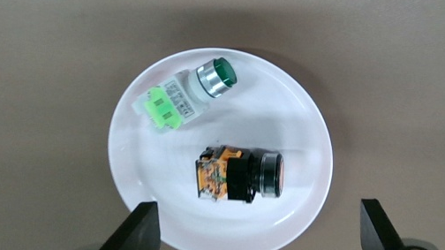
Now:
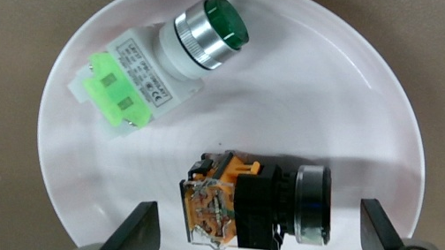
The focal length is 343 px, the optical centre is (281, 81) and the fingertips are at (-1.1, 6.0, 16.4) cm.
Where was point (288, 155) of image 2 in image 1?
[257, 147]
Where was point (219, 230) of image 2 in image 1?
[217, 189]
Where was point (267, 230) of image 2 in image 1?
[244, 189]
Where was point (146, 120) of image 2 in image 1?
[178, 125]
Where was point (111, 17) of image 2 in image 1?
[160, 66]
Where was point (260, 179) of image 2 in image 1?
[241, 160]
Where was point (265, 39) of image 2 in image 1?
[246, 80]
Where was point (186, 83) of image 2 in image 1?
[201, 105]
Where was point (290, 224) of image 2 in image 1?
[257, 186]
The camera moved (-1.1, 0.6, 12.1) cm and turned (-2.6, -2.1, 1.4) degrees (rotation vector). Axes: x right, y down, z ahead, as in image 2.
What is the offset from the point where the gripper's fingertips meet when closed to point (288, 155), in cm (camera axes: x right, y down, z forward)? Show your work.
Match in image 1: (257, 147)
Lens distortion: small
Without the rotation = (257, 147) rotated by (2.6, 2.1, -1.4) degrees = (271, 131)
Shift in y = 131 - 155 = -24 px
Pixels from centre = 131 - 81 = 50 px
Depth = (focal length * move down - pixels from centre * move ahead) / shift = (343 * 0.6 - 50 * 12.1) / (-24) = (205.8 - 605) / (-24) = -399.2 / (-24) = 16.6 cm
Right of the camera = (x - centre x) * depth / focal length = (288 - 281) * 16.6 / 343 = 0.3 cm
Down from the camera = (y - centre y) * depth / focal length = (155 - 81) * 16.6 / 343 = 3.6 cm
From the fingertips = (right, down, depth) - fingertips = (0.3, 3.6, 16.6) - (-1.1, 6.0, 16.4) = (1.4, -2.4, 0.2) cm
Would closing now pinch that exact spot? no
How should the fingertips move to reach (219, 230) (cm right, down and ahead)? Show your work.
Match in image 1: (217, 189)
Lens distortion: small
Without the rotation = (217, 189) rotated by (2.6, 2.1, -1.4) degrees = (233, 173)
Shift in y = 173 - 230 = -57 px
Pixels from centre = 173 - 81 = 92 px
Depth = (focal length * move down - pixels from centre * move ahead) / shift = (343 * 0.6 - 92 * 12.1) / (-57) = (205.8 - 1113.2) / (-57) = -907.4 / (-57) = 15.9 cm
Right of the camera = (x - centre x) * depth / focal length = (219 - 281) * 15.9 / 343 = -2.9 cm
Down from the camera = (y - centre y) * depth / focal length = (230 - 81) * 15.9 / 343 = 6.9 cm
From the fingertips = (right, down, depth) - fingertips = (-2.9, 6.9, 15.9) - (-1.1, 6.0, 16.4) = (-1.8, 0.9, -0.5) cm
Would closing now pinch that exact spot? yes
